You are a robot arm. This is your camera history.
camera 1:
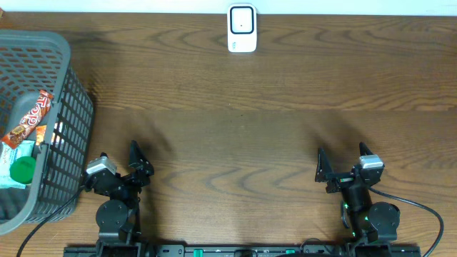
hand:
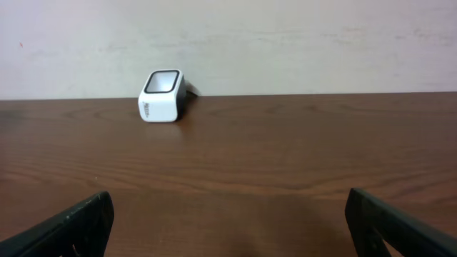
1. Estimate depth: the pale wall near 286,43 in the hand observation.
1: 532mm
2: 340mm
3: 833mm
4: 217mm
1
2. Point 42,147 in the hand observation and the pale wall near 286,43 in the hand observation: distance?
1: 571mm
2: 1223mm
1
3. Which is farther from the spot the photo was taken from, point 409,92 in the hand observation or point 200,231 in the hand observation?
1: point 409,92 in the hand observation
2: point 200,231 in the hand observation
1
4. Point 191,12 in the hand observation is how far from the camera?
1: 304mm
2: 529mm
2
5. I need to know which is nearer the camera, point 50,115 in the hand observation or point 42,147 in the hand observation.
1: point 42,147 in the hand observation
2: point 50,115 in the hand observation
1
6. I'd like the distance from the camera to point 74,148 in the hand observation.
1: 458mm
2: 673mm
1
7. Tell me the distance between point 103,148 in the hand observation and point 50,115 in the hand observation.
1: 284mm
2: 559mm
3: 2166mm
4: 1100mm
1
